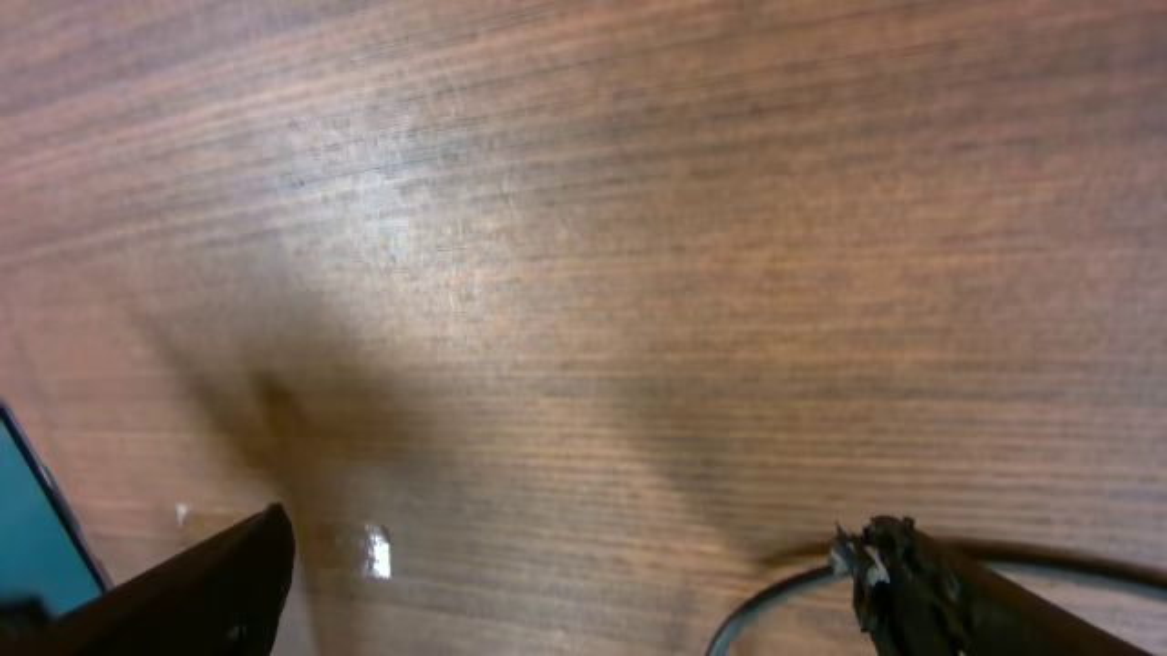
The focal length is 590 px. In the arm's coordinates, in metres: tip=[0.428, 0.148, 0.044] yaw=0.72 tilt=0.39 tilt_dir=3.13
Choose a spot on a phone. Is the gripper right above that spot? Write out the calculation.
Phone: at (55, 580)
Spot straight below the gripper: (643, 432)
Error right in the picture ≈ -0.150 m
Error up in the picture ≈ -0.045 m
Picture right, in the arm's axes = (cos(yaw), sin(yaw)) = (cos(0.72), sin(0.72)) = (0.752, 0.659)
Picture up, in the arm's axes = (-sin(yaw), cos(yaw)) = (-0.659, 0.752)
Move = error right · picture right + error up · picture up = -0.150 · (0.752, 0.659) + (-0.045) · (-0.659, 0.752) = (-0.083, -0.133) m
Goal = tip + move = (0.428, 0.148) + (-0.083, -0.133) = (0.345, 0.015) m
Length of the move = √((-0.083)² + (-0.133)²) = 0.157 m
Lined up (within 0.02 m)? 0.157 ≥ 0.02, so no
